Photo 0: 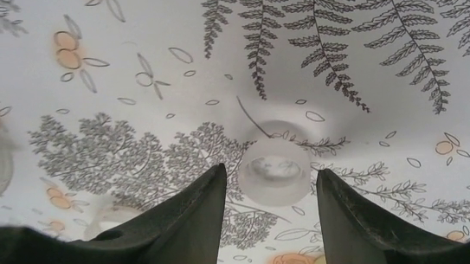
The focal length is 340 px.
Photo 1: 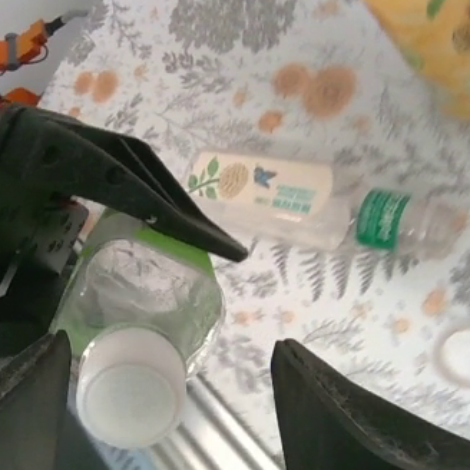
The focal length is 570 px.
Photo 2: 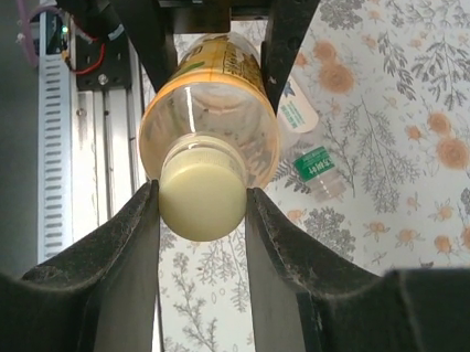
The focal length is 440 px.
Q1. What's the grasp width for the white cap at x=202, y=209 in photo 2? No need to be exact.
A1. 3cm

